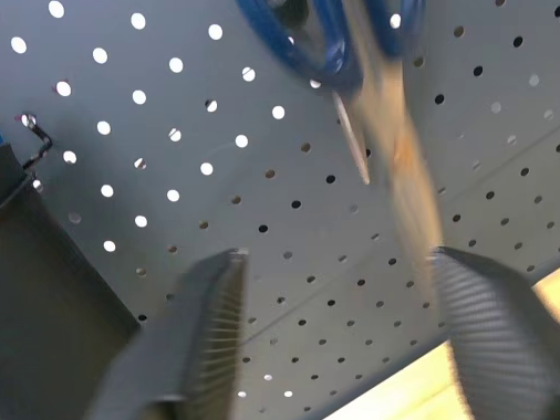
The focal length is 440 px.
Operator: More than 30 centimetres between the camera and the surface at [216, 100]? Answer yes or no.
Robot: no
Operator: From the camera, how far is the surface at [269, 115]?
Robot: 22 centimetres
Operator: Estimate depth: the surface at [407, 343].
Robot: 33 centimetres
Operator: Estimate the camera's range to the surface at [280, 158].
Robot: 24 centimetres
